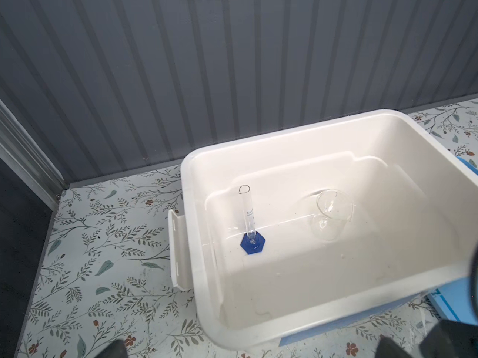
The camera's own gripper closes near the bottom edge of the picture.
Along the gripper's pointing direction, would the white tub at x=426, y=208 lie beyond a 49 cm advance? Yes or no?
No
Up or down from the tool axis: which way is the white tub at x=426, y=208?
down
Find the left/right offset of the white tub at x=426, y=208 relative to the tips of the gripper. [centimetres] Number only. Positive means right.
+24.2
